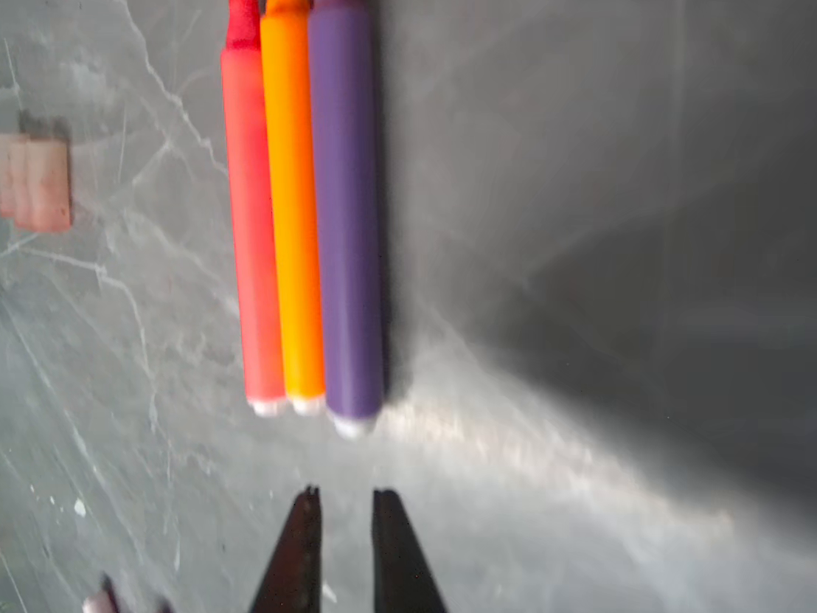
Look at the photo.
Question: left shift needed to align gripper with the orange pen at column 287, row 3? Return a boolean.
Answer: true

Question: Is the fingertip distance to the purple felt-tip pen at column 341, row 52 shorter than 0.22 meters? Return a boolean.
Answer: true

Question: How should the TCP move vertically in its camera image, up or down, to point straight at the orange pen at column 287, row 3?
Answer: up

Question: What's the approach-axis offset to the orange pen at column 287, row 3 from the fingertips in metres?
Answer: 0.071

